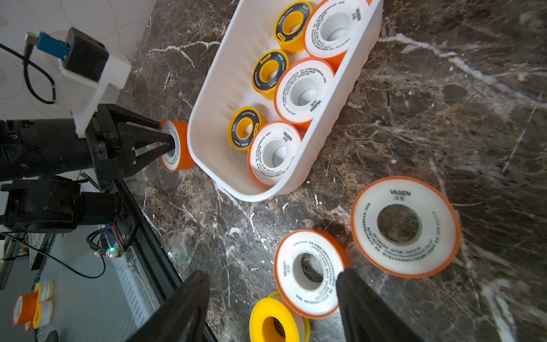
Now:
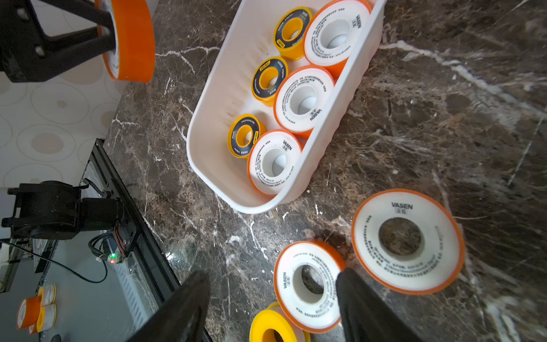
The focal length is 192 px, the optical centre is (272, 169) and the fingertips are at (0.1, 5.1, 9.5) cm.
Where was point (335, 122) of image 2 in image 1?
[334, 113]
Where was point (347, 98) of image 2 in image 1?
[346, 90]
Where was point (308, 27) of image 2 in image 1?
[308, 20]
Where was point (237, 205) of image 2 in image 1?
[237, 193]
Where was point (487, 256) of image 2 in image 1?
[483, 241]
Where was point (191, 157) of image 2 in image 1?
[191, 148]
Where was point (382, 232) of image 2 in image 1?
[380, 220]
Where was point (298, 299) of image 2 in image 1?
[298, 286]
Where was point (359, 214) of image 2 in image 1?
[358, 202]
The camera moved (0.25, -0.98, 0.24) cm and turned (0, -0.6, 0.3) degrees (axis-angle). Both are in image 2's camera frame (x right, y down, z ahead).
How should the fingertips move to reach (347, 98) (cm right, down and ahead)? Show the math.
Match in image 1: (346, 90)
Lens distortion: small
Without the rotation = (346, 90) rotated by (0, 0.6, -0.3) degrees = (348, 89)
Shift in y = 89 - 98 = -9 px, too small to triangulate
Depth by eye: about 17.9 cm
Right of the camera: about 7.0 cm
Down from the camera: about -6.2 cm
From the fingertips = (right, down, depth) - fingertips = (7.0, -6.2, 17.9) - (0.1, 5.1, 9.5) = (6.9, -11.3, 8.4) cm
Between the fingers? no
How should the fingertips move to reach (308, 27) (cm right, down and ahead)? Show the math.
Match in image 1: (308, 20)
Lens distortion: small
Without the rotation = (308, 20) rotated by (0, 0.6, -0.3) degrees = (309, 20)
Shift in y = 20 - 27 = -7 px, too small to triangulate
Depth by eye: about 21.9 cm
Right of the camera: about 4.1 cm
Down from the camera: about -15.1 cm
From the fingertips = (right, down, depth) - fingertips = (4.1, -15.1, 21.9) - (0.1, 5.1, 9.5) = (4.0, -20.2, 12.4) cm
Between the fingers? no
